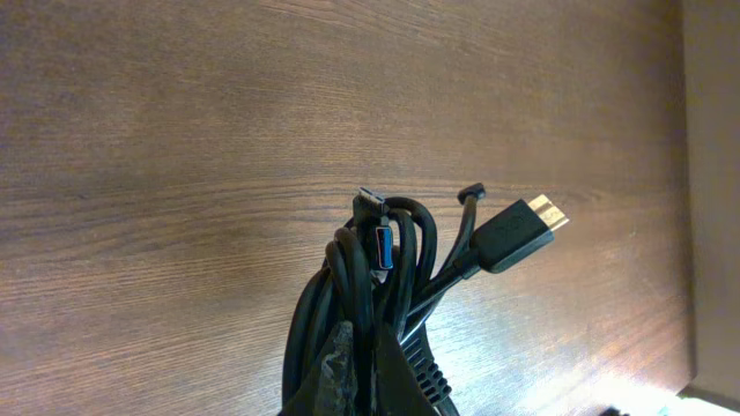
Input: Taking depth into account, what's the distance between point (385, 311) and point (281, 89)? Give it in cm. Digits only.
Output: 22.2
Input: Taking depth into account, what's the distance between point (695, 224) and point (635, 209)? Give it in cm. Digits only.
Output: 26.5
Input: Taking depth into account, what's the distance between point (120, 86) and point (655, 84)? Give it in cm. Digits only.
Output: 81.7
Input: Give me the range from the camera to point (281, 89). Give it in cm. Digits only.
Output: 28.5
Input: What is the range offset of point (120, 86) behind point (385, 311)? Give it in cm. Digits only.
Output: 11.4
Input: Along the viewing direction, how far away is point (655, 84)? Give it in cm. Digits only.
Output: 67.3
